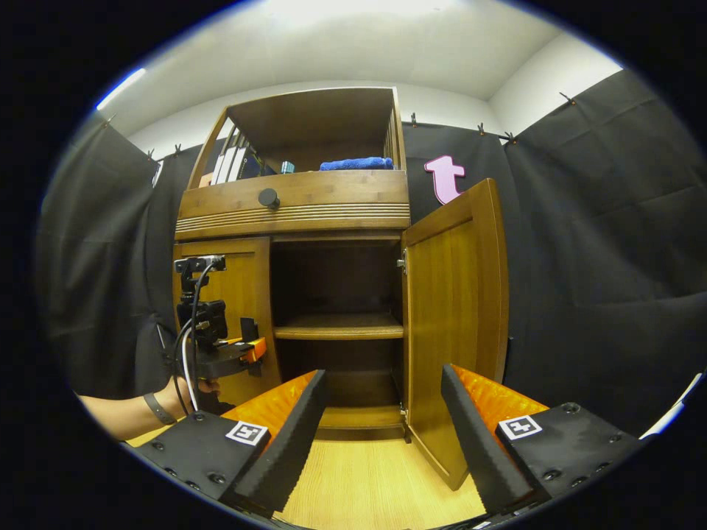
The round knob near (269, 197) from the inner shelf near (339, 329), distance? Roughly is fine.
31 cm

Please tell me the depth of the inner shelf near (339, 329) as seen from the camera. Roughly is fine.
45 cm

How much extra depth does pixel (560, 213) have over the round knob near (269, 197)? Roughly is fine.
28 cm

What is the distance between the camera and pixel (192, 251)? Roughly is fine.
40 cm

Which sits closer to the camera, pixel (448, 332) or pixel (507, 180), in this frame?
pixel (448, 332)

